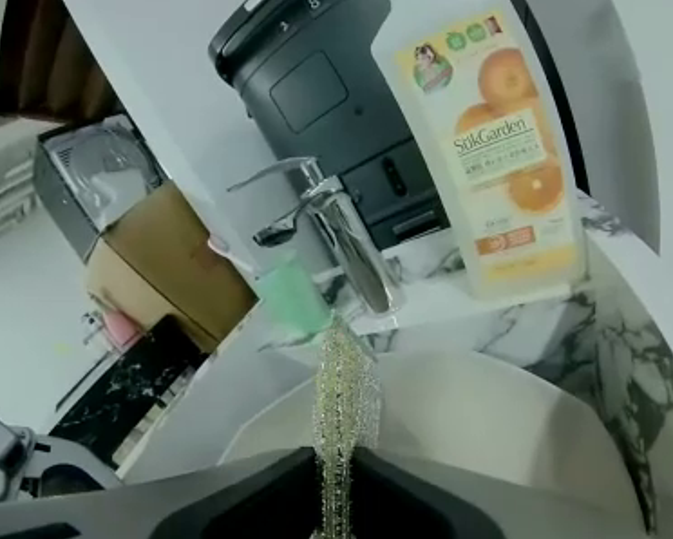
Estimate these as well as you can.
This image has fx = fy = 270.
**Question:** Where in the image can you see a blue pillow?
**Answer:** I'd need a view that shows the blue pillow, and this one doesn't.

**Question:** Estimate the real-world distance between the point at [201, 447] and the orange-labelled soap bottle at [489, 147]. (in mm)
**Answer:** roughly 401 mm

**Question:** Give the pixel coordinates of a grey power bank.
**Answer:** I don't see any grey power bank in this image.

